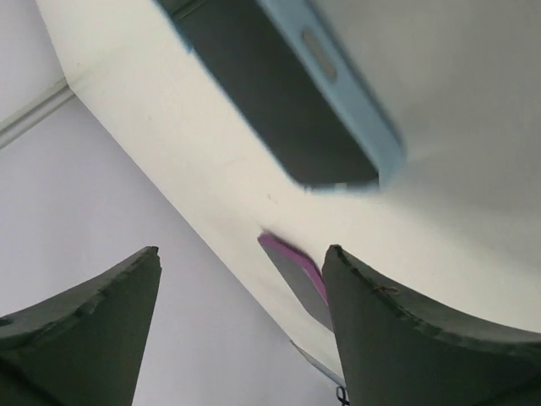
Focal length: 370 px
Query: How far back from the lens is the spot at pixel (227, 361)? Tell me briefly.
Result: Looks like 809 mm.
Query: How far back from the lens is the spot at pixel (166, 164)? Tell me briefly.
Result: Looks like 473 mm.
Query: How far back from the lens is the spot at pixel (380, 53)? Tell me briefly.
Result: Looks like 110 mm.
